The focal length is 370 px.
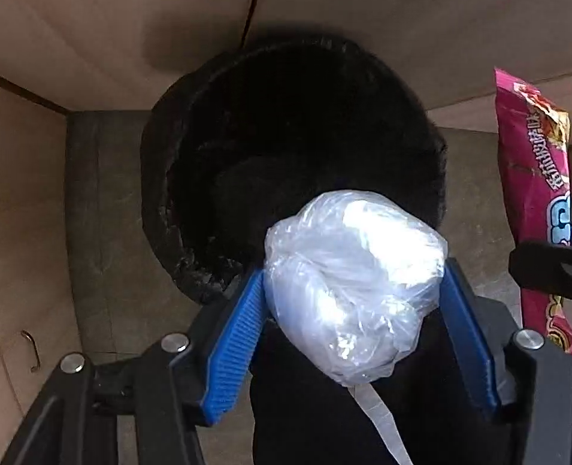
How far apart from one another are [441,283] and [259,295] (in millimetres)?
57

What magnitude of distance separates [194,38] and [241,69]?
0.250ft

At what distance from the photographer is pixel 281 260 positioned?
0.374ft

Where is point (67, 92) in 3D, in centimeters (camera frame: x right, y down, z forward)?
(-36.2, -20.1, 48.4)

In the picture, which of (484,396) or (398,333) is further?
(398,333)

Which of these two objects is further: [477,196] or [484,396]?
[477,196]

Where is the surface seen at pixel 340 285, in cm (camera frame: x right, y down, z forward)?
(1.5, 1.5, 10.5)

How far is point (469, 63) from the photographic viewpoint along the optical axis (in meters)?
0.313

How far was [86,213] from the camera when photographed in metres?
0.697

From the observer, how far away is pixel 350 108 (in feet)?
1.095

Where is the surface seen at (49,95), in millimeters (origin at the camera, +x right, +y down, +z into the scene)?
(-412, -204, 496)

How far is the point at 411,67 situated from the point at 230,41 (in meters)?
0.194

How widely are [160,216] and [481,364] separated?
23.1 centimetres

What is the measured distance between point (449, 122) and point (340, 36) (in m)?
0.534

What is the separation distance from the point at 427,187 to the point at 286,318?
244 millimetres

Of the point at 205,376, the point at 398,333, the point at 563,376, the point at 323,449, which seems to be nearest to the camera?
the point at 563,376

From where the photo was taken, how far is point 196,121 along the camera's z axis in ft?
0.891

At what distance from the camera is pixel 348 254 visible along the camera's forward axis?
0.106 metres

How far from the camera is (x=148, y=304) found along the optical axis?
760 millimetres

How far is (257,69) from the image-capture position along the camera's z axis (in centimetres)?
27.9

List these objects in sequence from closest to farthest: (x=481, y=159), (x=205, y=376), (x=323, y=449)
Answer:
(x=205, y=376)
(x=323, y=449)
(x=481, y=159)

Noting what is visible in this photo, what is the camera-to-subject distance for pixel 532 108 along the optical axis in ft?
0.330

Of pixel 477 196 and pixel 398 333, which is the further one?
pixel 477 196
